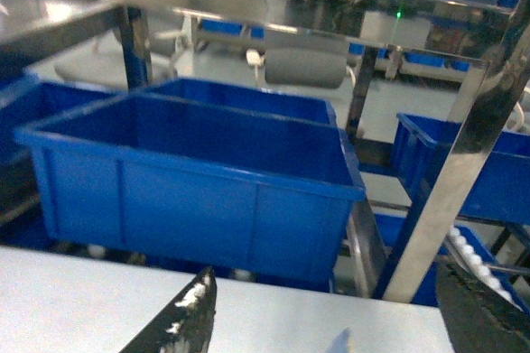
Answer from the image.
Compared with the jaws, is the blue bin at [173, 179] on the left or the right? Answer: left
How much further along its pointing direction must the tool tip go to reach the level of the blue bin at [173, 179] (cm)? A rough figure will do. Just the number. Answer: 36
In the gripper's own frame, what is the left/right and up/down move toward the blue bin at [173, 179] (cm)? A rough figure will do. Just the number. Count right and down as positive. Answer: [-17, 16]
